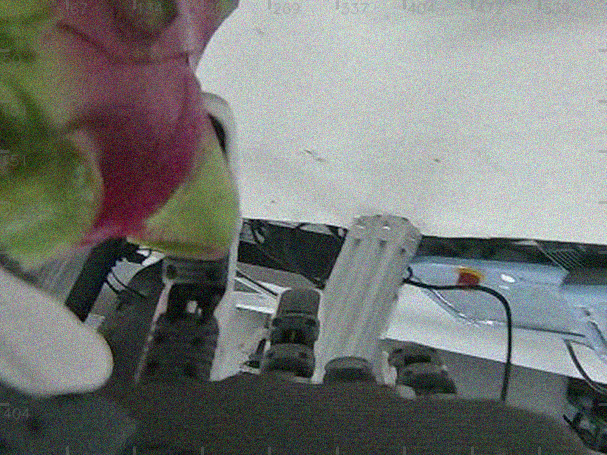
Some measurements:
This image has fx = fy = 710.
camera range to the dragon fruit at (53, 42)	13cm
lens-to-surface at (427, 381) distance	20cm
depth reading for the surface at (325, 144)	59cm
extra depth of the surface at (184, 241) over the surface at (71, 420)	10cm
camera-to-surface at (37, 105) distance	13cm
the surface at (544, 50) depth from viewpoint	37cm
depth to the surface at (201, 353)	19cm
